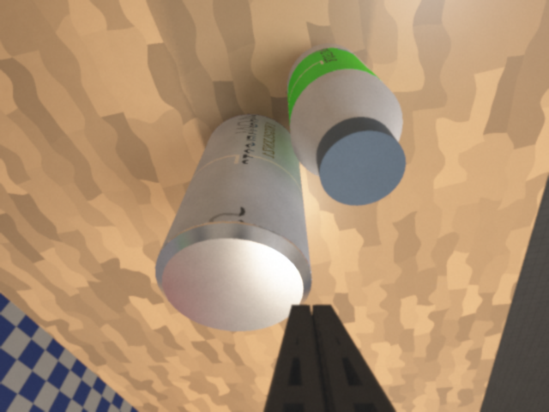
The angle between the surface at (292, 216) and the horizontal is 90 deg.
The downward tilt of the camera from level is 54 deg.
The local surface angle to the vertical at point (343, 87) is 27 deg.
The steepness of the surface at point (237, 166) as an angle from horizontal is 90 deg.
